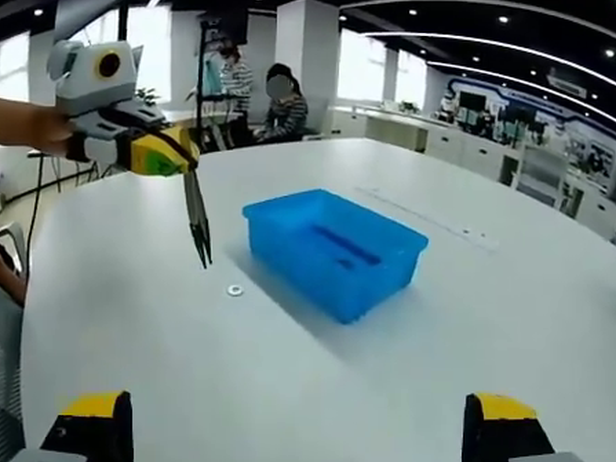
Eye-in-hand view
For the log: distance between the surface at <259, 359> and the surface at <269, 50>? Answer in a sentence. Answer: From the surface at <259, 359> to the surface at <269, 50> it is 498.1 cm.
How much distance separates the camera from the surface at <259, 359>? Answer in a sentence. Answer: Seen from the camera, the surface at <259, 359> lies at a depth of 19.6 cm.
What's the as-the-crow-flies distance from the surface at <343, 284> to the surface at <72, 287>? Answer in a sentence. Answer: Measured point to point, the surface at <343, 284> and the surface at <72, 287> are 29.2 cm apart.
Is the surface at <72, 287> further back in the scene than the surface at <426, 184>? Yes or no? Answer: No.
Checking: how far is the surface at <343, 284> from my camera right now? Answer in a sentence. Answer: The surface at <343, 284> lies at roughly 22.1 cm from the camera.
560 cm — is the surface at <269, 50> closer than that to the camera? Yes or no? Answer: Yes.
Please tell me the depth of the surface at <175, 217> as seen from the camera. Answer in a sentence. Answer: From the look of it, the surface at <175, 217> is 40.5 cm from the camera.
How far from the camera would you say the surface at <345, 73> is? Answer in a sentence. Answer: Measured from the camera, the surface at <345, 73> is 471.2 cm away.
